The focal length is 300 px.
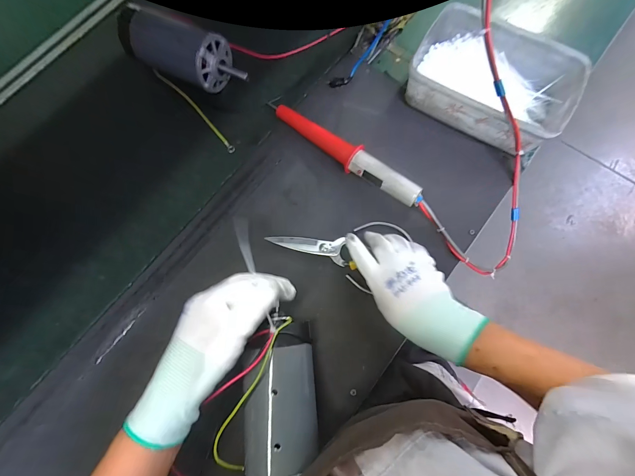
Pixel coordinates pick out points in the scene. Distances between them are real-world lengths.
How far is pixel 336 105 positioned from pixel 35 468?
2.150 feet

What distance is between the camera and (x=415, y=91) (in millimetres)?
442

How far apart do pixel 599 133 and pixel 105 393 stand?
2041 millimetres

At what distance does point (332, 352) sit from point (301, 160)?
0.939ft

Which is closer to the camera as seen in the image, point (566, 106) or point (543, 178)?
point (566, 106)

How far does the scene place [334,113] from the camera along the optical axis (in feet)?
1.56

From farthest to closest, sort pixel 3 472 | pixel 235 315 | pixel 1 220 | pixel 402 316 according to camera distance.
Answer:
1. pixel 1 220
2. pixel 3 472
3. pixel 402 316
4. pixel 235 315

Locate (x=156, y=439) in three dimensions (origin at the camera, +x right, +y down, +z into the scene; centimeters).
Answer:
(-12.6, 15.9, 23.1)

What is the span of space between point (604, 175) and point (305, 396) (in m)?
1.61

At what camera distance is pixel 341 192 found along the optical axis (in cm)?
45.4

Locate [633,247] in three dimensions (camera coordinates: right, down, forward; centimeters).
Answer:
(128.4, 4.2, 116.1)

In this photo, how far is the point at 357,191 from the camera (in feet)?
1.51

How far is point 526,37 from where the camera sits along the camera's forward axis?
439mm

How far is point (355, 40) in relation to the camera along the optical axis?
1.660 ft

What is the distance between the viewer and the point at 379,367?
379mm

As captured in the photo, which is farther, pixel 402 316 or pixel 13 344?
pixel 13 344

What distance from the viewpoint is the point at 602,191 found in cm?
123.9

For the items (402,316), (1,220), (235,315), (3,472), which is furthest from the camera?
(1,220)

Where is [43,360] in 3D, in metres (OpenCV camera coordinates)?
(-0.364, 0.164, 0.397)

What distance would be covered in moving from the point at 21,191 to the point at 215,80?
0.35 m

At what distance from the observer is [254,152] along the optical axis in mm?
472

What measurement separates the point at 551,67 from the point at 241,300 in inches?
21.89
